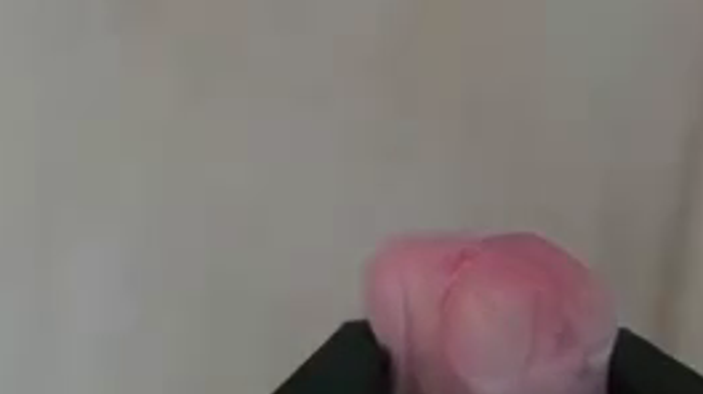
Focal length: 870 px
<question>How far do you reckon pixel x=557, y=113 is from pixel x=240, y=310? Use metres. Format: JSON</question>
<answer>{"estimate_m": 0.068}</answer>
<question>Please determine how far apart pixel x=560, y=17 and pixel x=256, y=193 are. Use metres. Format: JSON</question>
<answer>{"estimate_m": 0.064}</answer>
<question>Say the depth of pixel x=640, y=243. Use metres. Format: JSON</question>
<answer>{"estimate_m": 0.149}</answer>
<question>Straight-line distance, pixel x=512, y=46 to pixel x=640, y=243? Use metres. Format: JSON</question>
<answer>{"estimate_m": 0.042}</answer>
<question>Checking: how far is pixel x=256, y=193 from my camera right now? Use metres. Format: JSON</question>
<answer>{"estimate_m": 0.163}</answer>
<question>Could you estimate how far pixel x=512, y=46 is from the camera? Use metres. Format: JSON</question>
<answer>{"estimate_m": 0.156}</answer>
